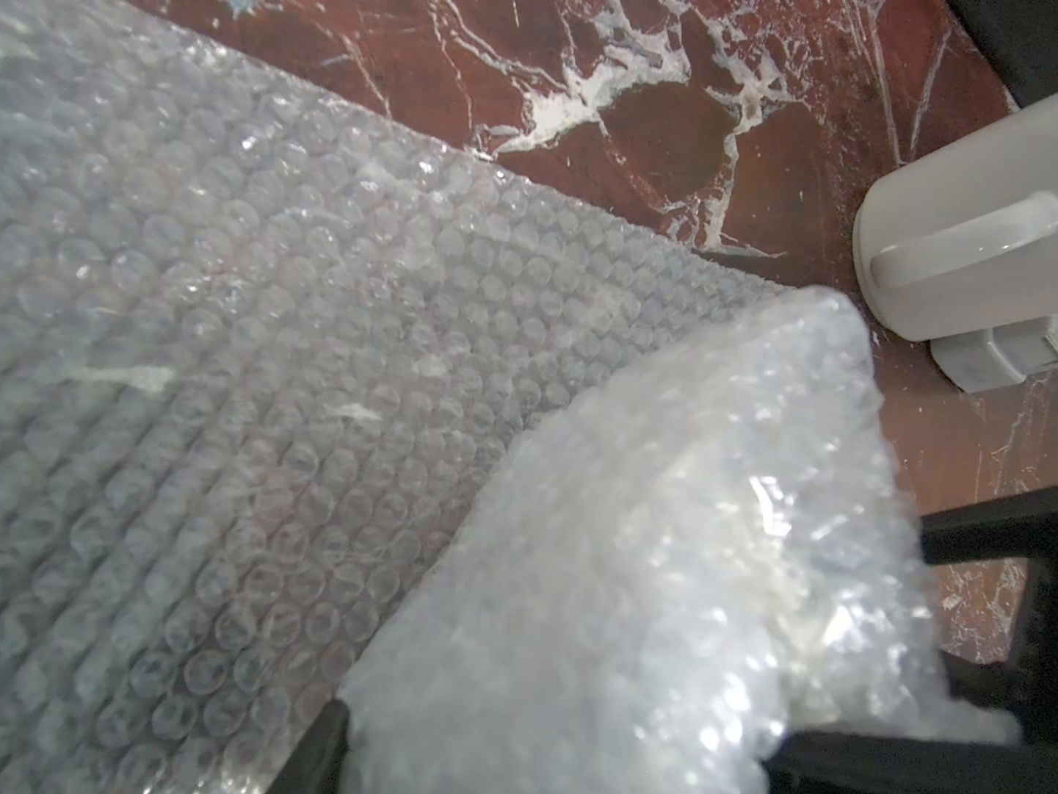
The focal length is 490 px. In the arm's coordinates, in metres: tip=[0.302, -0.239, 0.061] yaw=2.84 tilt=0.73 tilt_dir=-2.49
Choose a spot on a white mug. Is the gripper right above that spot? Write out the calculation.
White mug: at (1018, 228)
Going straight down, the gripper lands at: (385, 651)
Error right in the image: about 0.223 m
Error up in the image: about 0.133 m
Image right, in the arm's axes = (cos(yaw), sin(yaw)) = (cos(2.84), sin(2.84)) = (-0.955, 0.297)
Image up, in the arm's axes = (-sin(yaw), cos(yaw)) = (-0.297, -0.955)
Move = error right * image right + error up * image up = 0.223 * (-0.955, 0.297) + 0.133 * (-0.297, -0.955) = (-0.252, -0.061) m
New position = tip + move = (0.302, -0.239) + (-0.252, -0.061) = (0.050, -0.300) m
Length of the move = sqrt((-0.252)^2 + (-0.061)^2) = 0.259 m
Lined up (within 0.02 m)? 0.259 >= 0.02, so no
